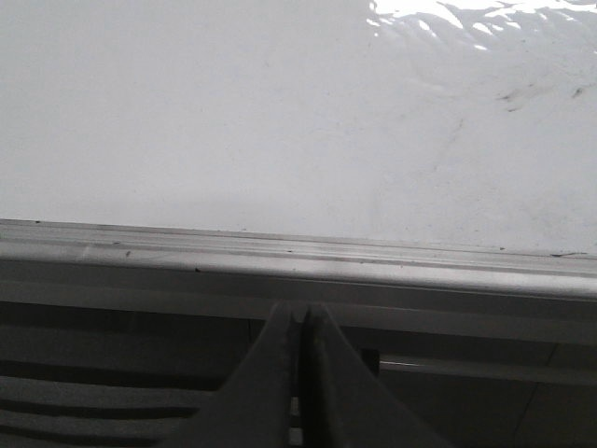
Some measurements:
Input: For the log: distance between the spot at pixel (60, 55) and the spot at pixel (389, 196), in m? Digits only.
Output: 0.183
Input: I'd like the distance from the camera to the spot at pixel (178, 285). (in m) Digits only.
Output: 0.216
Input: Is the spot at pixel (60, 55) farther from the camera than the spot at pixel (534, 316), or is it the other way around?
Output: spot at pixel (60, 55)
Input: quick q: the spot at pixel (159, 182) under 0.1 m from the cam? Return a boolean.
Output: false
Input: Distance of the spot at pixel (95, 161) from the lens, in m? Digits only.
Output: 0.234
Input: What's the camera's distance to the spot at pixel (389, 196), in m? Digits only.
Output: 0.221
